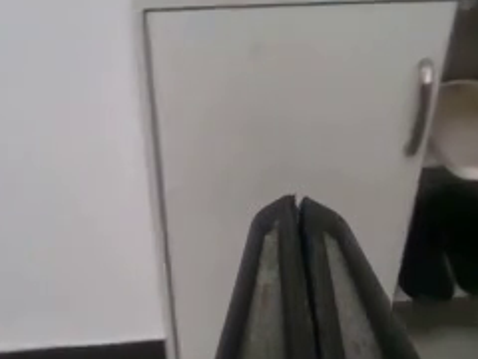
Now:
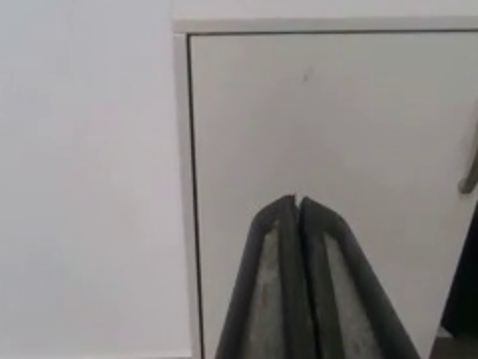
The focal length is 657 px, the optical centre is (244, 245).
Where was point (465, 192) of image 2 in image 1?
[408, 155]
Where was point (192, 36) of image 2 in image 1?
[149, 12]
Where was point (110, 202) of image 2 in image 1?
[82, 186]
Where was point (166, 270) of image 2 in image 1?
[139, 251]
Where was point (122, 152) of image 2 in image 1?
[92, 136]
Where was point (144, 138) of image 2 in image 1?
[112, 122]
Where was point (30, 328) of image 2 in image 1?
[10, 314]
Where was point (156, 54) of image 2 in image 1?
[120, 40]
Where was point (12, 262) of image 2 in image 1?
out of view
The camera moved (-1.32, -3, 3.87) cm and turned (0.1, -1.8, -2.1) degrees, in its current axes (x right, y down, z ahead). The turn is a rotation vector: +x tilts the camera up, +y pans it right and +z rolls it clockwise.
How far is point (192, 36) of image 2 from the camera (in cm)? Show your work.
Same point in image 1: (149, 12)
Lens distortion: small
Corrected for the turn = (149, 12) rotated by (-0.1, 1.8, 2.1) degrees = (179, 11)
Shift in y = 11 - 36 = -25 px
Pixels from centre = 11 - 245 = -234 px
Depth = (focal length · move down - pixels from centre · move ahead) / shift = (657 · (-3) - (-234) · 3.87) / (-25) = (-1971 - (-905.58)) / (-25) = -1065.42 / (-25) = 42.6 cm
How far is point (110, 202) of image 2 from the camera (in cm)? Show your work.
Same point in image 1: (82, 186)
Lens distortion: small
Corrected for the turn = (82, 186) rotated by (-0.1, 1.8, 2.1) degrees = (106, 182)
Shift in y = 182 - 202 = -20 px
Pixels from centre = 182 - 245 = -63 px
Depth = (focal length · move down - pixels from centre · move ahead) / shift = (657 · (-3) - (-63) · 3.87) / (-20) = (-1971 - (-243.81)) / (-20) = -1727.19 / (-20) = 86.4 cm
